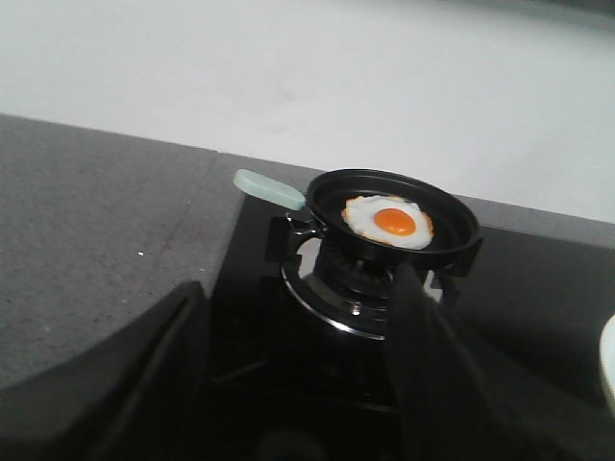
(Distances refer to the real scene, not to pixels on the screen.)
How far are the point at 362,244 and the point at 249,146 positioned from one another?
1.221ft

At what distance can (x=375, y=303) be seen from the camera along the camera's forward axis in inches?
16.98

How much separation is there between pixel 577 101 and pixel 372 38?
0.998 ft

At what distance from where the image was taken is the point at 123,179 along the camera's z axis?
1.925 feet

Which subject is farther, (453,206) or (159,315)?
(453,206)

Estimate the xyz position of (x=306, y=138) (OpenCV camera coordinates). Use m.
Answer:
(-0.003, -0.106, 0.704)

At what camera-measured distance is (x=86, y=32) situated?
0.632 metres

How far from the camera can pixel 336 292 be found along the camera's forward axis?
0.439 meters

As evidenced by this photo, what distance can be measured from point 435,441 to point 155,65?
0.658 m

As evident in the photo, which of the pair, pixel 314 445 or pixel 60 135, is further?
pixel 60 135

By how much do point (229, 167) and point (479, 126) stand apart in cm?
36.7

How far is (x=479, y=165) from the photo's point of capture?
720 mm

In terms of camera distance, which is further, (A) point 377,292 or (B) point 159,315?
(A) point 377,292

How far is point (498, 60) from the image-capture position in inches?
25.27

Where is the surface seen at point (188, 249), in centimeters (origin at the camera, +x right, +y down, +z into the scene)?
(-12.3, 4.1, 48.4)

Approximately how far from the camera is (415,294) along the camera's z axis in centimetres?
11.2

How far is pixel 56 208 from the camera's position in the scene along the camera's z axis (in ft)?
1.649

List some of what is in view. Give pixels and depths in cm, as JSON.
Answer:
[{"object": "black pan", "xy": [461, 226], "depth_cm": 46.0}]
